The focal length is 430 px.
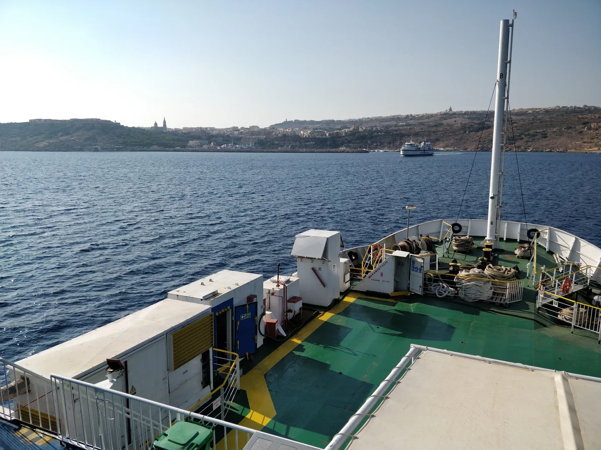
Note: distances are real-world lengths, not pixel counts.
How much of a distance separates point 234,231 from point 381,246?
25.2m

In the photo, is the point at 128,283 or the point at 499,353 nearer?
the point at 499,353

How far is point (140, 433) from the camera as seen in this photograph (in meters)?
5.70

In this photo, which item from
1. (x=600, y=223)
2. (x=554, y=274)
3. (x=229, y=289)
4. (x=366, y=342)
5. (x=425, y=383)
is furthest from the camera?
(x=600, y=223)

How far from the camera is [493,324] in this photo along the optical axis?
41.8 feet

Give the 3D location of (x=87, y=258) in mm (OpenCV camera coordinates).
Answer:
(-15452, 2437, 31359)

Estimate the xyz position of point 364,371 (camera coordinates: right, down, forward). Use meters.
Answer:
(1.49, 3.45, 10.15)

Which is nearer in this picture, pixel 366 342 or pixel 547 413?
pixel 547 413

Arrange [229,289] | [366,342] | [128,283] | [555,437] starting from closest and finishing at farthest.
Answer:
[555,437]
[229,289]
[366,342]
[128,283]

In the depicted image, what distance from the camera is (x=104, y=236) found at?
126 feet

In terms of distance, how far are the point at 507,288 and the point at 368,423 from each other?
35.8 feet

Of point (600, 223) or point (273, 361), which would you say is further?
point (600, 223)

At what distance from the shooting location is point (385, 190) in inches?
2901

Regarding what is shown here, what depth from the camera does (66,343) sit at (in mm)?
7086

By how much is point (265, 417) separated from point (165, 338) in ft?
8.49

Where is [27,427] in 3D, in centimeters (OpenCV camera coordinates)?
(-378, 282, 600)

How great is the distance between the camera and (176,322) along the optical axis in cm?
788

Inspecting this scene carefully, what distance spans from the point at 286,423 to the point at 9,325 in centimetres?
1833

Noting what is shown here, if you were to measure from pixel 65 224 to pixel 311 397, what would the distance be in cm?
4163

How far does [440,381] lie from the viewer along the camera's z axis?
5.57 m

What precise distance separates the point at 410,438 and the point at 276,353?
6.84m

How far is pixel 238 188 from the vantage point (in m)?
77.9

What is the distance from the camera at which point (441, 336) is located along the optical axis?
12055 millimetres
